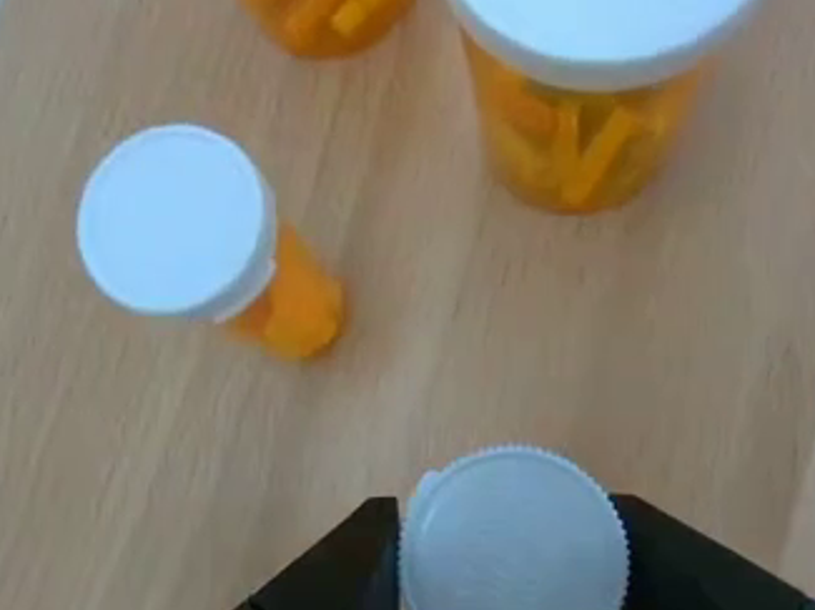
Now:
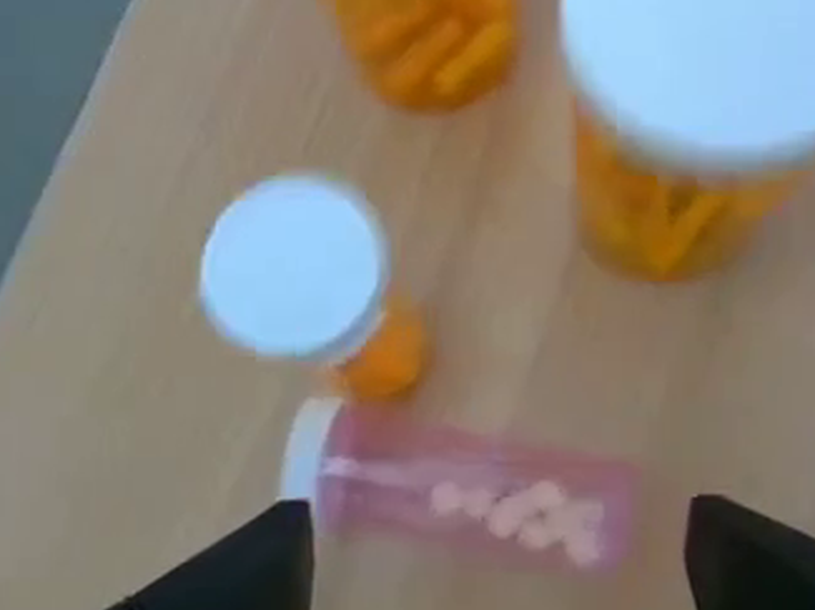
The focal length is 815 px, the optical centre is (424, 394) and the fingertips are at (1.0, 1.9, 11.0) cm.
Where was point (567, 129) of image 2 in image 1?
[463, 63]
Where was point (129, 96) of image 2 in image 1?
[15, 63]
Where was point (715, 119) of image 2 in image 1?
[600, 30]
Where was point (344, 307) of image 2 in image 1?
[231, 260]
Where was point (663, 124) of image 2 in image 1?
[545, 39]
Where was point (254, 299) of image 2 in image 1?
[134, 259]
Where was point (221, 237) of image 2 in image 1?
[94, 191]
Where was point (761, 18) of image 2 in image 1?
out of view
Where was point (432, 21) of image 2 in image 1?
out of view
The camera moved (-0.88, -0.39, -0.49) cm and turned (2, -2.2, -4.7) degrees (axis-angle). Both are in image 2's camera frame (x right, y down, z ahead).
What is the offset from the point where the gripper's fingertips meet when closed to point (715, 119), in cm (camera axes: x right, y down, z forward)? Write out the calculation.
Same point in image 1: (600, 30)
Lens distortion: small
Without the rotation = (600, 30) rotated by (-2, 2.2, 4.7) degrees = (658, 77)
Shift in x = 658 − 715 = -57 px
Pixels from centre = 658 − 424 = 234 px
Depth = (focal length × move right − pixels from centre × move ahead) ÷ shift = (815 × (-0.88) − 234 × (-0.49)) ÷ (-57) = (-717.2 − (-114.66)) ÷ (-57) = -602.54 ÷ (-57) = 10.6 cm
Right of the camera = (x − centre x) × depth ÷ focal length = (715 − 424) × 10.6 ÷ 815 = 3.8 cm
Down from the camera = (y − centre y) × depth ÷ focal length = (119 − 394) × 10.6 ÷ 815 = -3.6 cm
From the fingertips = (right, down, depth) − fingertips = (3.8, -3.6, 10.6) − (1.0, 1.9, 11.0) = (2.8, -5.5, -0.4) cm
Between the fingers? no
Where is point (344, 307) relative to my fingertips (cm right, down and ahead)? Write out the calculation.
Same point in image 1: (231, 260)
Lens distortion: small
Without the rotation = (231, 260) rotated by (-2, 2.2, 4.7) degrees = (275, 276)
Shift in x = 275 − 344 = -69 px
Pixels from centre = 275 − 424 = -149 px
Depth = (focal length × move right − pixels from centre × move ahead) ÷ shift = (815 × (-0.88) − (-149) × (-0.49)) ÷ (-69) = (-717.2 − 73.01) ÷ (-69) = -790.21 ÷ (-69) = 11.5 cm
Right of the camera = (x − centre x) × depth ÷ focal length = (344 − 424) × 11.5 ÷ 815 = -1.1 cm
Down from the camera = (y − centre y) × depth ÷ focal length = (307 − 394) × 11.5 ÷ 815 = -1.2 cm
From the fingertips = (right, down, depth) − fingertips = (-1.1, -1.2, 11.5) − (1.0, 1.9, 11.0) = (-2.1, -3.1, 0.5) cm
Between the fingers? no
